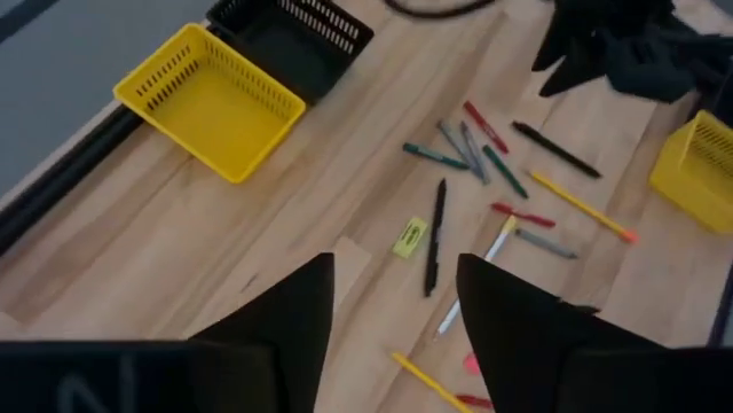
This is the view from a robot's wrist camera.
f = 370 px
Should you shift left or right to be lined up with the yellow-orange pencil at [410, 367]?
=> For the yellow-orange pencil at [410, 367], it's right.
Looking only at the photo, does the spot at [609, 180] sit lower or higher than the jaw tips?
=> The spot at [609, 180] is higher in the photo.
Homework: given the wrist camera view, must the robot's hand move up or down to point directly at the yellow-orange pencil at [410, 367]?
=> Down, as the camera sees it.
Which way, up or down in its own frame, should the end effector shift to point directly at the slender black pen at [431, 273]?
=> It's down.
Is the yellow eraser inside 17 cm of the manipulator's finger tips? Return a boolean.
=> False
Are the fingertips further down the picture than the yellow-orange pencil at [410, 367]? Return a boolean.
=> False.
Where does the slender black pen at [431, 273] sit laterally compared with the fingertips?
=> From here, 6.0 cm right.
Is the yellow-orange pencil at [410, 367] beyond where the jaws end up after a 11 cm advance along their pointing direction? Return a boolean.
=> True
